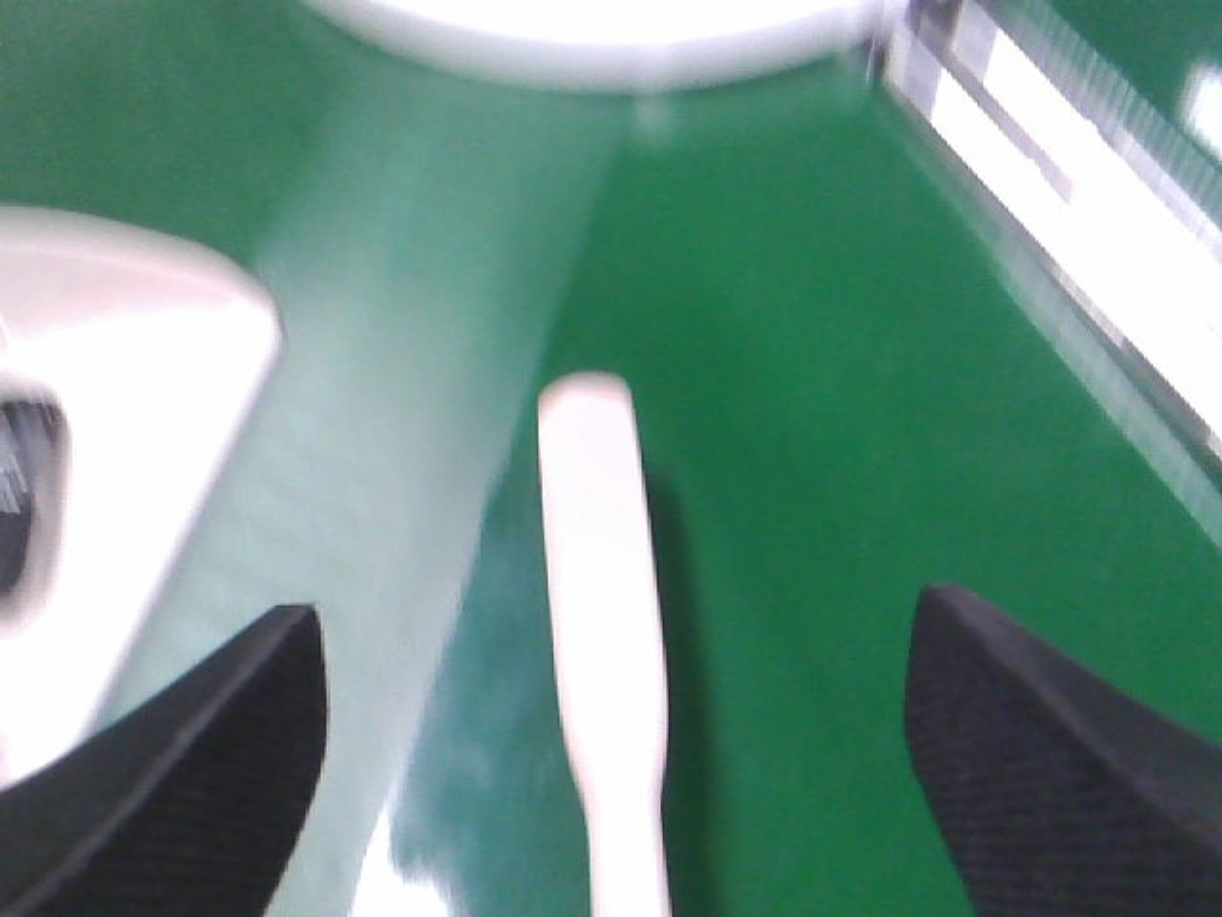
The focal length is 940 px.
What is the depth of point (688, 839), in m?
0.343
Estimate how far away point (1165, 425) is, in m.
0.422
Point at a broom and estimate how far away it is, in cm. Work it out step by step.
Location: (602, 574)
Edge pixels: (555, 650), (661, 641)
Apparent size = sqrt((661 - 555)**2 + (650 - 641)**2) = 106 px
Physical size ~ 3.7 cm
Depth = focal length * physical size / apparent size = 940 * 3.7 / 106 = 32.8 cm
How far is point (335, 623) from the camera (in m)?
0.388
